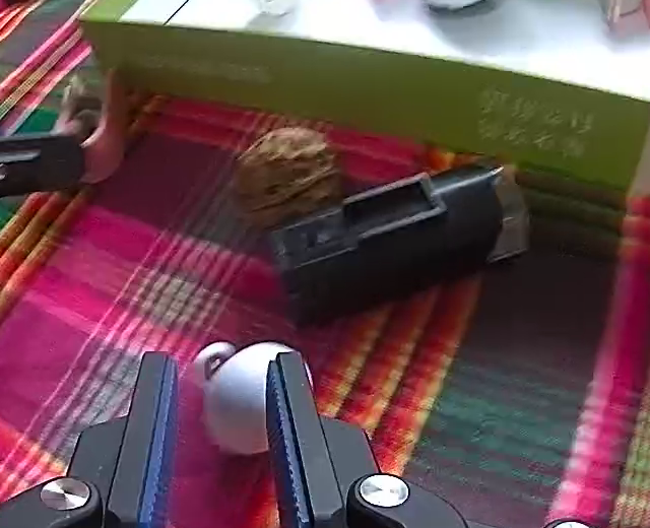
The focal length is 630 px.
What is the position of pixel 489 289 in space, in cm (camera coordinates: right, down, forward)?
(4.4, 0.7, 16.4)

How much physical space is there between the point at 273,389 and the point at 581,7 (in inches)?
8.25

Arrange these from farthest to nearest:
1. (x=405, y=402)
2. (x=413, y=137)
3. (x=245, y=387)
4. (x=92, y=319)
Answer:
1. (x=413, y=137)
2. (x=92, y=319)
3. (x=405, y=402)
4. (x=245, y=387)

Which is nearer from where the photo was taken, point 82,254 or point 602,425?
point 602,425

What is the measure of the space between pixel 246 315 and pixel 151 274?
0.114 feet

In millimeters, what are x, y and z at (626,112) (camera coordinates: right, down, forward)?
(84, -39, 153)

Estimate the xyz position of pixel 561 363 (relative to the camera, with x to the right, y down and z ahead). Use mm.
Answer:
(60, 25, 150)

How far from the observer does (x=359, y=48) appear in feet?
0.574

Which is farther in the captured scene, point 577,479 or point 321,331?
point 321,331

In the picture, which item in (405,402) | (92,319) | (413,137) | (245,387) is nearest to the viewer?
(245,387)

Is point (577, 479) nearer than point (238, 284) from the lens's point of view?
Yes

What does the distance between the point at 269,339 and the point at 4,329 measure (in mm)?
85

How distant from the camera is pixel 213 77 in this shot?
210 mm

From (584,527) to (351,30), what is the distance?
210mm

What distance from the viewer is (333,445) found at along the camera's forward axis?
0.096 metres

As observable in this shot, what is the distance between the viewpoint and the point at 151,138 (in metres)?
0.219

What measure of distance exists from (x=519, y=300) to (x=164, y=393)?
99 millimetres

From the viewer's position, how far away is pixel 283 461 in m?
0.093

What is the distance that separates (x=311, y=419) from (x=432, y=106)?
0.115 m

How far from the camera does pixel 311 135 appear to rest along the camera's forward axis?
0.171m

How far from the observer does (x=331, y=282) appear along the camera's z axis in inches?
6.17

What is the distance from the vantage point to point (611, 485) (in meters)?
0.129

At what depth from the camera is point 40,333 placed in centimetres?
17.4
